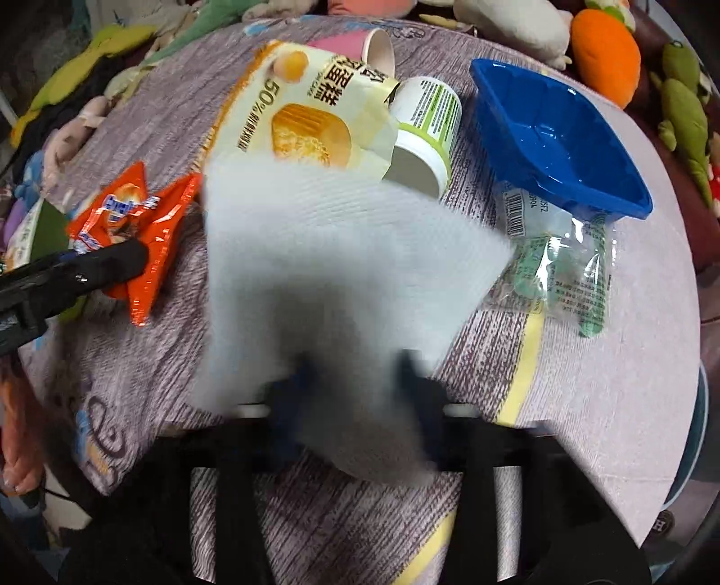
Seen from the camera, the white paper towel at <338, 270> lies at a depth of 11.5 cm.
The blue plastic bin at <554, 140> sits 17.9 cm from the camera.
The distance from the camera to the tipped white-and-green cup at <428, 131> is 11.3 cm.
In this image, the depth of the yellow-white cake wrapper at <311, 117> is roughly 10.5 cm.
From the viewpoint of this photo, pixel <285, 61> is 8.8 cm away.
From where the picture was taken, pixel <247, 498> is about 4.4 cm away.
Of the two, pixel <572, 332> and pixel <123, 259>, the farther is pixel <572, 332>.
